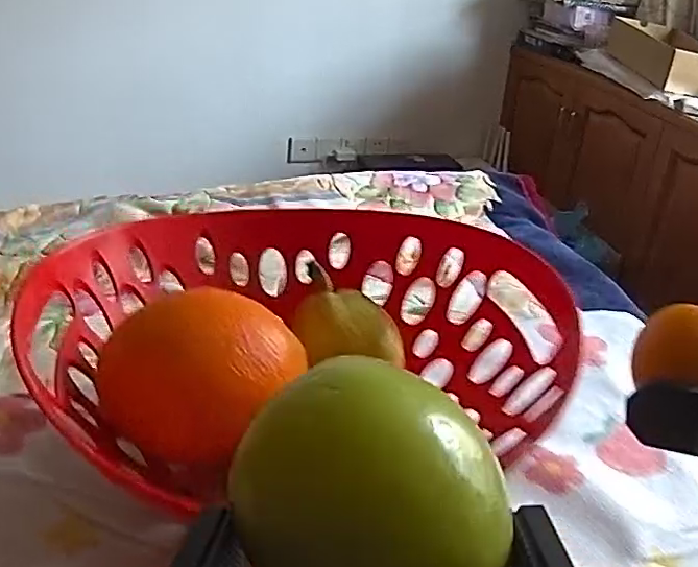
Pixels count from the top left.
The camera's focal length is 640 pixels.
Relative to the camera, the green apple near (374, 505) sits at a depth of 0.10 meters.
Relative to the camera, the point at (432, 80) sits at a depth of 2.12 meters.
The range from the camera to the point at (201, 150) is 2.00 meters.
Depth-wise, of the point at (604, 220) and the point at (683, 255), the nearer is the point at (683, 255).
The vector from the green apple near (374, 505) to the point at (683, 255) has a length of 1.65 meters.
